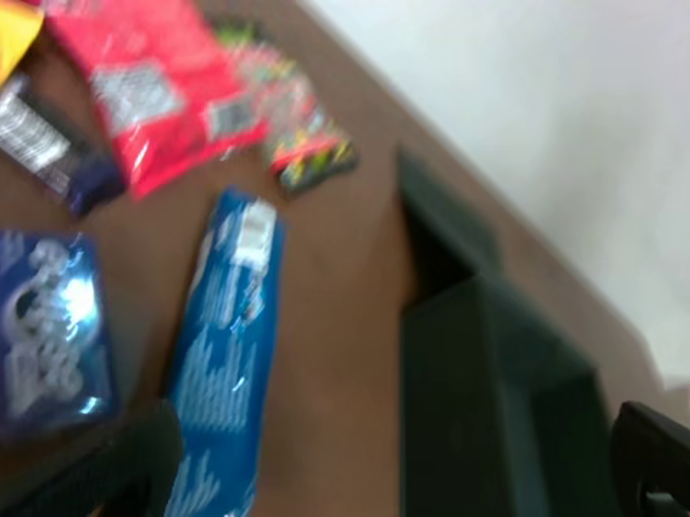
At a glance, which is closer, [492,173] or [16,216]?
[16,216]

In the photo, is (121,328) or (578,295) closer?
(121,328)

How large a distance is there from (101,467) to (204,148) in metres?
0.239

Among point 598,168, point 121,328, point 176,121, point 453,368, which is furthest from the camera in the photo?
point 598,168

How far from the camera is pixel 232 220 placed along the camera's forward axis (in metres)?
0.255

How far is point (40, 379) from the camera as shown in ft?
0.578

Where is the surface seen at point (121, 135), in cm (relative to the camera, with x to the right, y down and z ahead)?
(-11.5, -6.4, 25.3)

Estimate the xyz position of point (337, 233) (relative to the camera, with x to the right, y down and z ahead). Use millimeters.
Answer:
(-5, -20, 378)

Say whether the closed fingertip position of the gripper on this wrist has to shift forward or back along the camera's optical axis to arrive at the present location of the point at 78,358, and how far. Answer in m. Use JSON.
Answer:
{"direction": "forward", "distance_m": 0.092}

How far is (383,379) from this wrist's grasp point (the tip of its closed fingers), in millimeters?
247

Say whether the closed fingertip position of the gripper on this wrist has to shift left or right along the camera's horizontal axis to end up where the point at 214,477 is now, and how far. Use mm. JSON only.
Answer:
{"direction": "left", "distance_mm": 59}

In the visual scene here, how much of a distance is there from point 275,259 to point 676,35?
635 mm

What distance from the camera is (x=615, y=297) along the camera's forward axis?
3.066ft

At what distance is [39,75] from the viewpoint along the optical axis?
0.260 meters

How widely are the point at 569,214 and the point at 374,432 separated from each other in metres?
0.633

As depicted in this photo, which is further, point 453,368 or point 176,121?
point 453,368

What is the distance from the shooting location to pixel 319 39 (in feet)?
1.716

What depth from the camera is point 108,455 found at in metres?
0.078

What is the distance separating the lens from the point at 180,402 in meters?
0.197

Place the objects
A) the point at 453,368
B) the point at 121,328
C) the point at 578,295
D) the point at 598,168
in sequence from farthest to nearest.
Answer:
the point at 578,295
the point at 598,168
the point at 453,368
the point at 121,328

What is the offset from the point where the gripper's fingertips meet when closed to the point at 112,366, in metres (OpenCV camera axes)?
(-0.102, 0.010, 0.103)

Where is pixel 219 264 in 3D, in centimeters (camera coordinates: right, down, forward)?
(-6.1, 0.3, 23.7)

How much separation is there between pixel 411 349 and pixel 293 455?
13.0 centimetres

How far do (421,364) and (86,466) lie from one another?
28.5cm

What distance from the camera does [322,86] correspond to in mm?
476

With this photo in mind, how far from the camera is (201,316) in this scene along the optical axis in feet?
0.722

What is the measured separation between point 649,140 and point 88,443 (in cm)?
81.2
